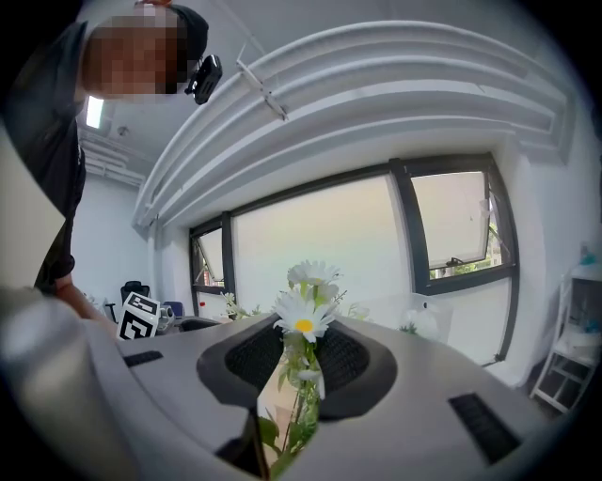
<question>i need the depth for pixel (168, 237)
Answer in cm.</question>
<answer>roughly 159.9 centimetres</answer>
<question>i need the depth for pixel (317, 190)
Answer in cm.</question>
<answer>roughly 109.7 centimetres</answer>
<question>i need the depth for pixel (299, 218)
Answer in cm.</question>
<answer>roughly 116.2 centimetres</answer>
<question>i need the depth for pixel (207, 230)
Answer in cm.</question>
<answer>roughly 157.6 centimetres</answer>
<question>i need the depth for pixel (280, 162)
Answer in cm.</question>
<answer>roughly 86.3 centimetres</answer>
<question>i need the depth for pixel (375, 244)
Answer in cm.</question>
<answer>roughly 91.7 centimetres</answer>
